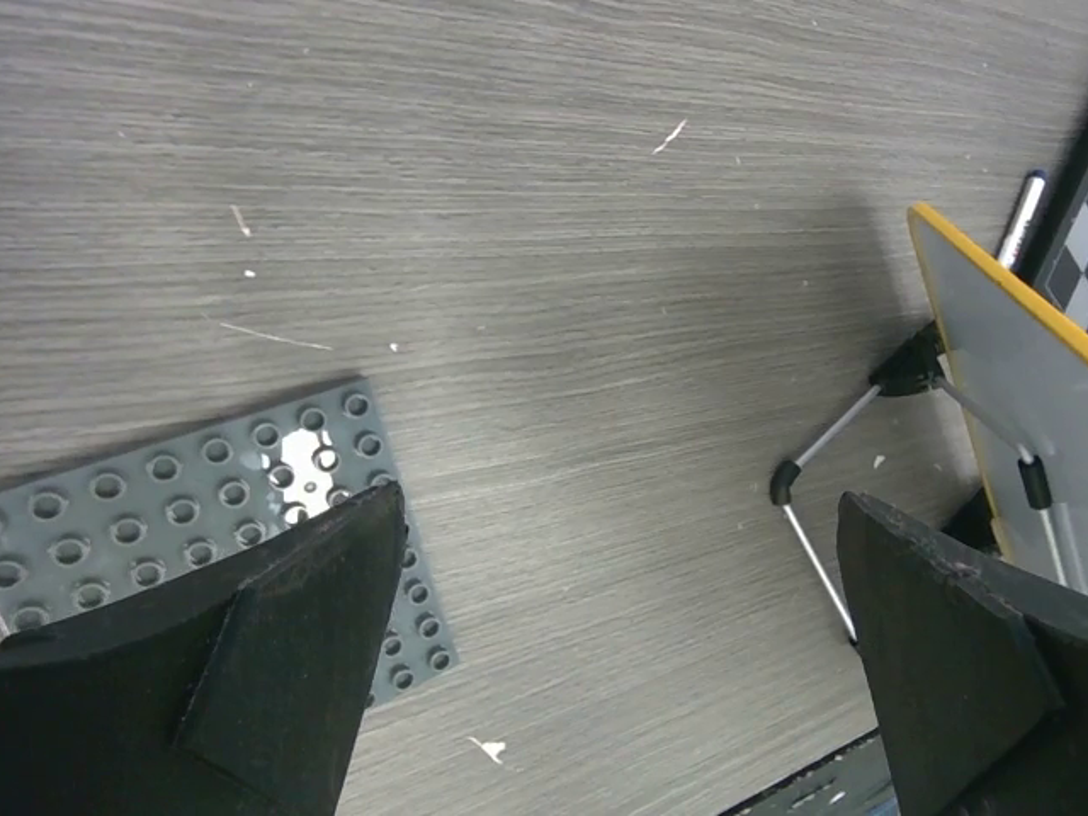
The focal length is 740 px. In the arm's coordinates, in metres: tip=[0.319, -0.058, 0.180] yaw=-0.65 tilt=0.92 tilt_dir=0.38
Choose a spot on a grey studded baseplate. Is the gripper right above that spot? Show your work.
Grey studded baseplate: at (92, 534)
Where the gripper would land: (385, 414)
Gap right in the picture ≈ -0.096 m
Gap up in the picture ≈ -0.032 m
Picture right, in the arm's axes = (cos(yaw), sin(yaw)) = (cos(-0.65), sin(-0.65)) = (0.796, -0.605)
Picture up, in the arm's axes = (-sin(yaw), cos(yaw)) = (0.605, 0.796)
Move = gap right · picture right + gap up · picture up = -0.096 · (0.796, -0.605) + (-0.032) · (0.605, 0.796) = (-0.096, 0.033) m
Goal = tip + move = (0.319, -0.058) + (-0.096, 0.033) = (0.223, -0.025) m
Distance to move = √((-0.096)² + 0.033²) = 0.102 m
Lined up (within 0.02 m)? 0.102 ≥ 0.02, so no
